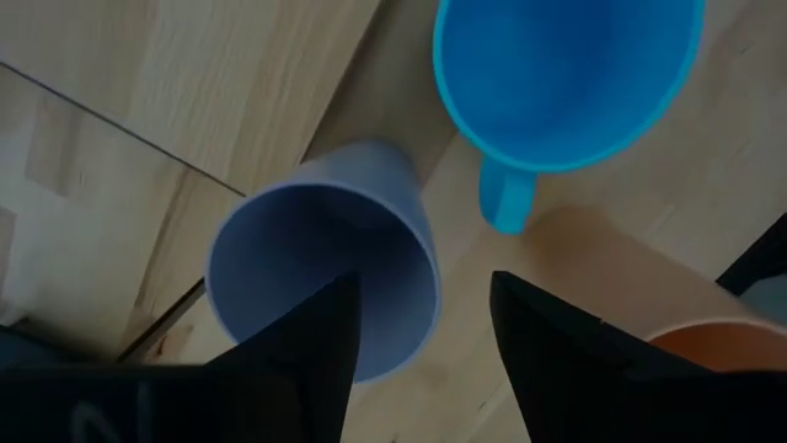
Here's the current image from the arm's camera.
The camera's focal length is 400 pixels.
Suppose the pale lavender cup at (x=322, y=266) and the bright blue mug at (x=572, y=74) trade spots. Would the pale lavender cup at (x=322, y=266) then be the one farther right in the image? yes
In the camera view, which side of the bright blue mug at (x=572, y=74), left or right, faces toward the gripper? left
If the gripper swept sideways toward the pale lavender cup at (x=322, y=266), which of its sides, right or left, would the gripper reach last, as seen from the camera? left
